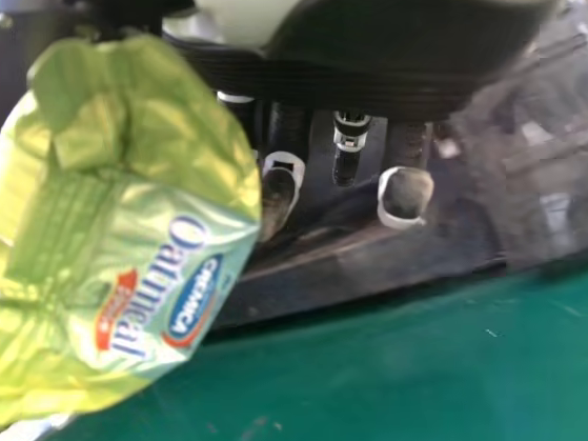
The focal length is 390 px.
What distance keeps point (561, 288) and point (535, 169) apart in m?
0.059

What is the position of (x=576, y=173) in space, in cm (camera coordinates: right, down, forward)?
(13.6, -2.2, 15.8)

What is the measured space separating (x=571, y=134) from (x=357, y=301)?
164 millimetres

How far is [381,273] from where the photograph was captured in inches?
9.46

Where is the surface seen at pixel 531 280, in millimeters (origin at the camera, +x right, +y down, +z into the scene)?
(119, 32, 175)

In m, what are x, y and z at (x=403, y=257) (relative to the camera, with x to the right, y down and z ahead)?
(0.066, 0.023, 0.230)

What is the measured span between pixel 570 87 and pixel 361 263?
15.9cm

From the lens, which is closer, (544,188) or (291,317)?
(544,188)

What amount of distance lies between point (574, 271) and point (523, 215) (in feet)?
0.128

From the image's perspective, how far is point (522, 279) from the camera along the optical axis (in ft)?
0.591

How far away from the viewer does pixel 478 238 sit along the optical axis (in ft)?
0.656

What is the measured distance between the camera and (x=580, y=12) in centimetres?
13.8

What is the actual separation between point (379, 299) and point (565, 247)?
11.7 cm

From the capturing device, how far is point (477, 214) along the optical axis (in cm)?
18.9

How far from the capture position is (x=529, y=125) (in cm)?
16.3

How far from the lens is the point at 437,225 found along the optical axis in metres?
0.212

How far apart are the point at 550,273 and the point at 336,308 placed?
0.139 meters

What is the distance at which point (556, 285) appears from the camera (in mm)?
159

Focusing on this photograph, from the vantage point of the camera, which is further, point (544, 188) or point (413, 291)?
point (413, 291)

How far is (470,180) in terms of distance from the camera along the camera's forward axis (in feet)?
0.605
